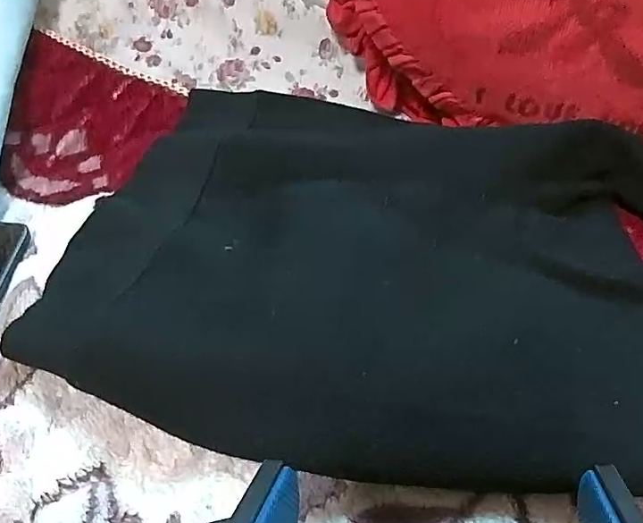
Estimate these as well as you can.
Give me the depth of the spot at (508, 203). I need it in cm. roughly 26.4 cm
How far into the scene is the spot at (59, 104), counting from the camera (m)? roughly 0.394 m
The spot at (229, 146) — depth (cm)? roughly 31.1 cm
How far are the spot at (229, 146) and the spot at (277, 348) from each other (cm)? roughly 14.7 cm
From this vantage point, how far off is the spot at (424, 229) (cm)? roughly 25.1 cm
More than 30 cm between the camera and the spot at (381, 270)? nope
